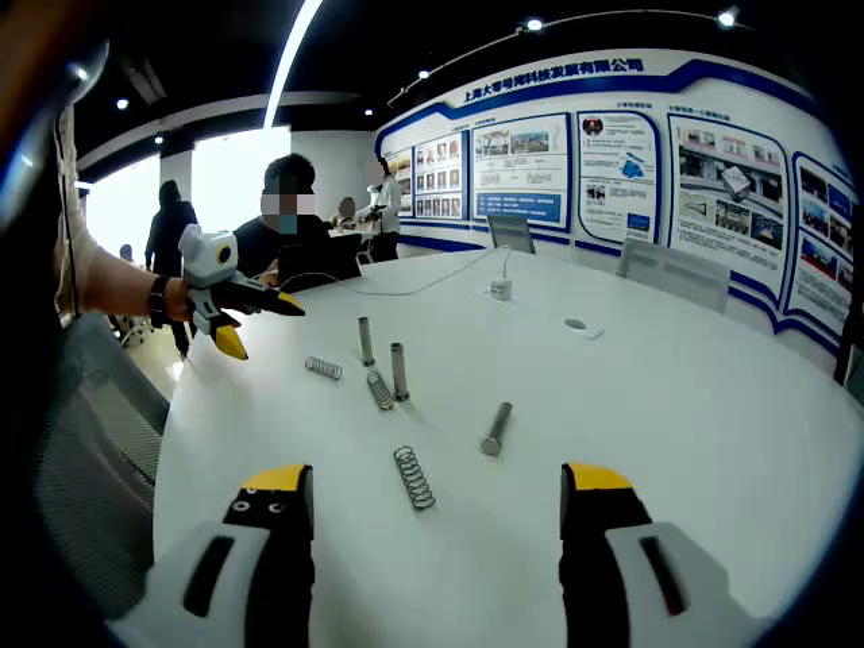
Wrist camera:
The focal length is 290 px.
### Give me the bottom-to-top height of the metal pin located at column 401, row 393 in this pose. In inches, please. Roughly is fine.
2 inches

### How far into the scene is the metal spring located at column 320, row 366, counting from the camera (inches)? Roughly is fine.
12 inches

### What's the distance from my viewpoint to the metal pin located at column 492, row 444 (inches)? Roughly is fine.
8 inches

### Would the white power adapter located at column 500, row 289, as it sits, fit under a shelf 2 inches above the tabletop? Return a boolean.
True

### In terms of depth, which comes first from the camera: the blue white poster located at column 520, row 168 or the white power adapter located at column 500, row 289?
The white power adapter

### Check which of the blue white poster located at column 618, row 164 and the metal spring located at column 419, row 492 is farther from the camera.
The blue white poster

